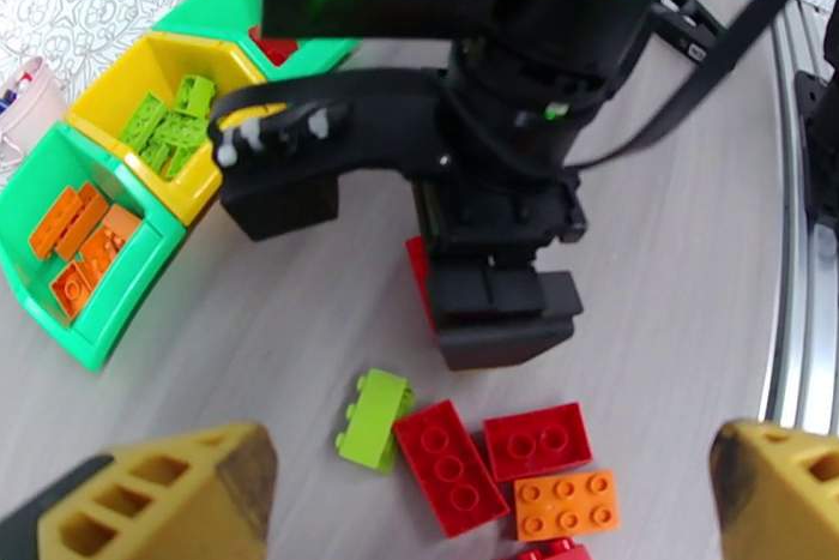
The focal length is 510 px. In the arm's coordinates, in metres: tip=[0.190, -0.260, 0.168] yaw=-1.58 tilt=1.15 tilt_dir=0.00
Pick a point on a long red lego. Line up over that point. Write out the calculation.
Long red lego: at (457, 485)
Spot straight below the gripper: (493, 513)
Gap right in the image ~ -0.016 m
Gap up in the image ~ 0.015 m
Image right, in the arm's axes = (cos(yaw), sin(yaw)) = (cos(-1.58), sin(-1.58)) = (-0.009, -1.000)
Image up, in the arm's axes = (-sin(yaw), cos(yaw)) = (1.000, -0.009)
Move = gap right * image right + gap up * image up = -0.016 * (-0.009, -1.000) + 0.015 * (1.000, -0.009) = (0.015, 0.016) m
Target = tip + move = (0.190, -0.260) + (0.015, 0.016) = (0.205, -0.244) m
Length of the move = sqrt(0.015**2 + 0.016**2) = 0.022 m
Lined up before moving (within 0.02 m)? 0.022 >= 0.02, so no
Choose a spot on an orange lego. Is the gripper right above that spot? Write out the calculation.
Orange lego: at (571, 504)
Spot straight below the gripper: (493, 513)
Gap right in the image ~ 0.037 m
Gap up in the image ~ 0.003 m
Image right, in the arm's axes = (cos(yaw), sin(yaw)) = (cos(-1.58), sin(-1.58)) = (-0.009, -1.000)
Image up, in the arm's axes = (-sin(yaw), cos(yaw)) = (1.000, -0.009)
Move = gap right * image right + gap up * image up = 0.037 * (-0.009, -1.000) + 0.003 * (1.000, -0.009) = (0.003, -0.037) m
Target = tip + move = (0.190, -0.260) + (0.003, -0.037) = (0.193, -0.297) m
Length of the move = sqrt(0.003**2 + (-0.037)**2) = 0.037 m
Lined up (within 0.02 m)? 0.037 >= 0.02, so no
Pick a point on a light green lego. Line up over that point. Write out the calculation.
Light green lego: at (367, 444)
Spot straight below the gripper: (493, 513)
Gap right in the image ~ -0.057 m
Gap up in the image ~ 0.030 m
Image right, in the arm's axes = (cos(yaw), sin(yaw)) = (cos(-1.58), sin(-1.58)) = (-0.009, -1.000)
Image up, in the arm's axes = (-sin(yaw), cos(yaw)) = (1.000, -0.009)
Move = gap right * image right + gap up * image up = -0.057 * (-0.009, -1.000) + 0.030 * (1.000, -0.009) = (0.031, 0.057) m
Target = tip + move = (0.190, -0.260) + (0.031, 0.057) = (0.221, -0.203) m
Length of the move = sqrt(0.031**2 + 0.057**2) = 0.065 m
Lined up before moving (within 0.02 m)? 0.065 >= 0.02, so no
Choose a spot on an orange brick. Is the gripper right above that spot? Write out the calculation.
Orange brick: at (94, 203)
Spot straight below the gripper: (493, 513)
Gap right in the image ~ -0.320 m
Gap up in the image ~ 0.183 m
Image right, in the arm's axes = (cos(yaw), sin(yaw)) = (cos(-1.58), sin(-1.58)) = (-0.009, -1.000)
Image up, in the arm's axes = (-sin(yaw), cos(yaw)) = (1.000, -0.009)
Move = gap right * image right + gap up * image up = -0.320 * (-0.009, -1.000) + 0.183 * (1.000, -0.009) = (0.186, 0.318) m
Target = tip + move = (0.190, -0.260) + (0.186, 0.318) = (0.376, 0.058) m
Length of the move = sqrt(0.186**2 + 0.318**2) = 0.368 m
Lined up (within 0.02 m)? 0.368 >= 0.02, so no
